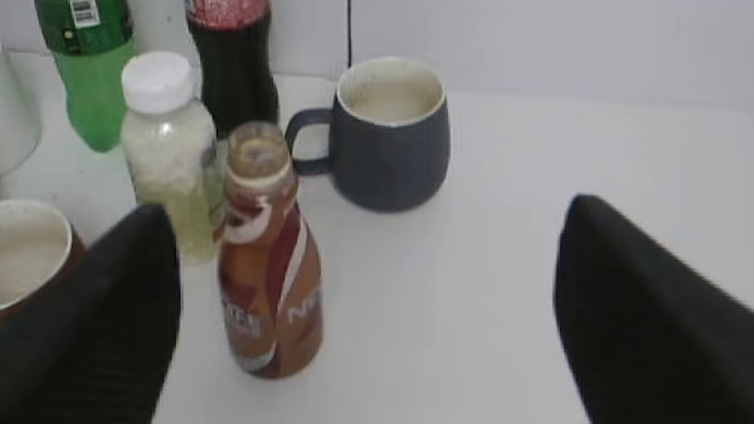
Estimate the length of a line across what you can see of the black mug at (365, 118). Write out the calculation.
Real size ~ 10.5 cm
Edge pixels: (361, 63), (374, 210)
Apparent size = sqrt((374 - 361)**2 + (210 - 63)**2) = 148 px
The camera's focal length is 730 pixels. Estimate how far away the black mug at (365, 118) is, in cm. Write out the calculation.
Distance from the camera = focal length * real size / apparent size = 730 * 10.5 / 148 = 51.8 cm
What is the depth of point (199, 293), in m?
0.465
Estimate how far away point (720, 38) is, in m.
0.579
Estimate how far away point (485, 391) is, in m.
0.415
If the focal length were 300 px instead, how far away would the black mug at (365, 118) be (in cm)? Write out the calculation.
Distance from the camera = focal length * real size / apparent size = 300 * 10.5 / 148 = 21.3 cm
